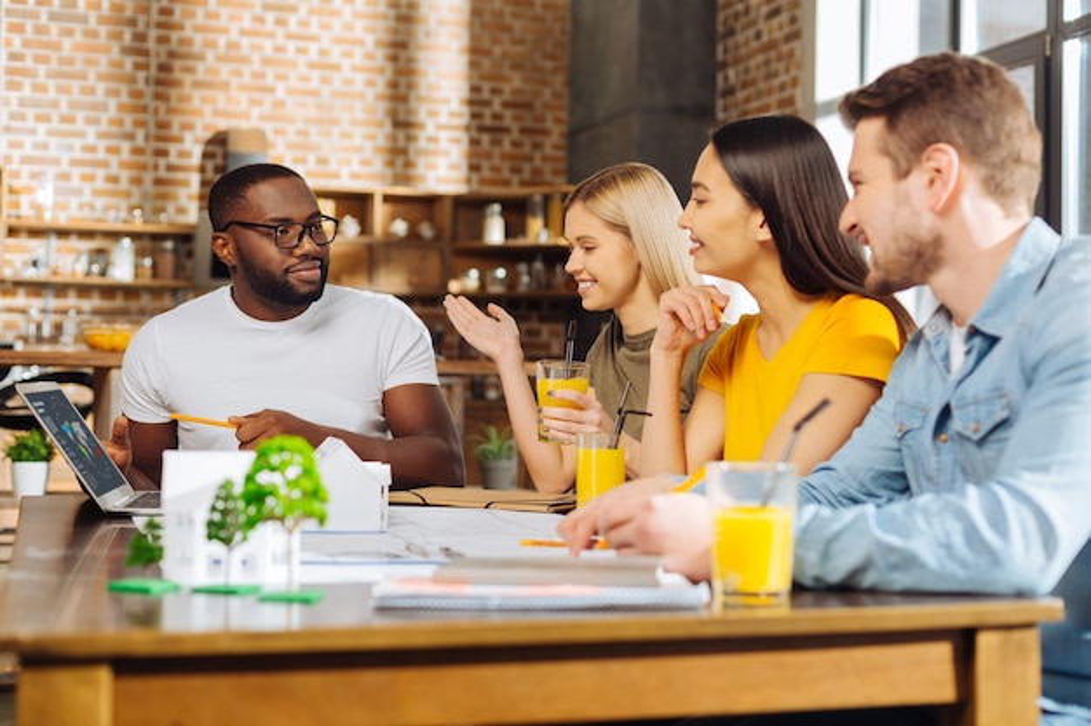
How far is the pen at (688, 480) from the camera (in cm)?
177.5
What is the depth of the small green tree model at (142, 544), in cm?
151.2
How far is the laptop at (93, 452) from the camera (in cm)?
230.9
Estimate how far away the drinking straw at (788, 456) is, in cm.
130.6
